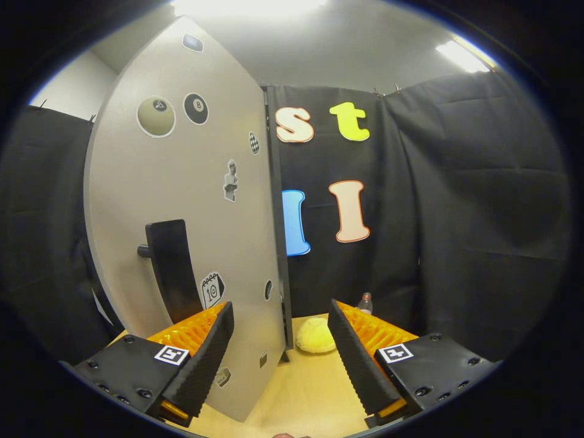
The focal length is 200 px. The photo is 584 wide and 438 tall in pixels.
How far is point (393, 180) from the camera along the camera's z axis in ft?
2.81

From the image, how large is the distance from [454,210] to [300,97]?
3.037ft

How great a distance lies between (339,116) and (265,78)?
48.5 centimetres

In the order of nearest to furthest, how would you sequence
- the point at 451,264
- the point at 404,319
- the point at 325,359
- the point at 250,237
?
the point at 250,237
the point at 325,359
the point at 451,264
the point at 404,319

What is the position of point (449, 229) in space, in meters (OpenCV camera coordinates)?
(0.669, 0.042, 0.651)

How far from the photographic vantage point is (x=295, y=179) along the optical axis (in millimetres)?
834

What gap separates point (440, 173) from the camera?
26.44 inches

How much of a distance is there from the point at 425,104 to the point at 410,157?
0.34 meters

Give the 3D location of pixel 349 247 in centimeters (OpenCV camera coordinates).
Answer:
(26.1, 14.5, 87.0)

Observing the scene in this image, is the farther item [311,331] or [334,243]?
[334,243]

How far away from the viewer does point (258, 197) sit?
355 mm

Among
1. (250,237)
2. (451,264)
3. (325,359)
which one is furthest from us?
(451,264)

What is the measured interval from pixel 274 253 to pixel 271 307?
0.444 ft

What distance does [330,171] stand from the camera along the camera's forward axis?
85.2 cm

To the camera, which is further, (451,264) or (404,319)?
(404,319)

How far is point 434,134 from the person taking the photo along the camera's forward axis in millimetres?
646

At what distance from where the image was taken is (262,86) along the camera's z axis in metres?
0.39

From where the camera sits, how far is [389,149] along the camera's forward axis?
0.85 meters

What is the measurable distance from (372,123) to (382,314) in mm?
1155

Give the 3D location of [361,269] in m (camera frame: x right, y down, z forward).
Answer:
(0.334, 0.270, 0.882)

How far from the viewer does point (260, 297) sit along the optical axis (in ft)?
1.10

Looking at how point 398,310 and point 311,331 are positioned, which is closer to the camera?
point 311,331

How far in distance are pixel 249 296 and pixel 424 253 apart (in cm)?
83.6
